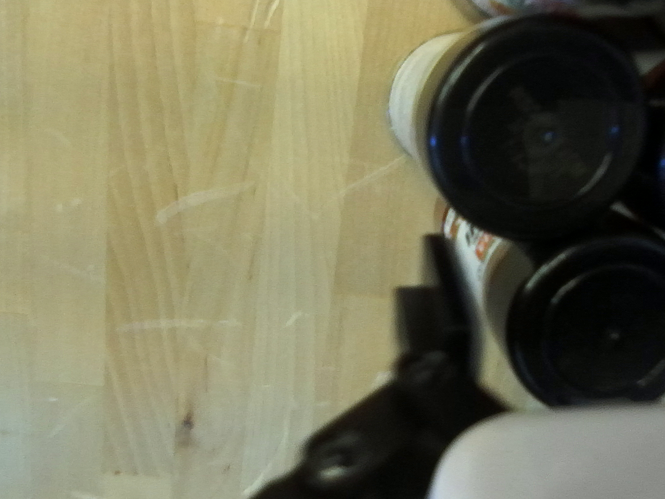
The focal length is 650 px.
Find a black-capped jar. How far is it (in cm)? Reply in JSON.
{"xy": [515, 112], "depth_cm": 12.5}
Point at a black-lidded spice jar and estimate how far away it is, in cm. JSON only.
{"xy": [589, 299], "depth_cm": 13.7}
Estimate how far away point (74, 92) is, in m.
0.223
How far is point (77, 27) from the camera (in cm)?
21.7
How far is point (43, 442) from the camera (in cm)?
26.2
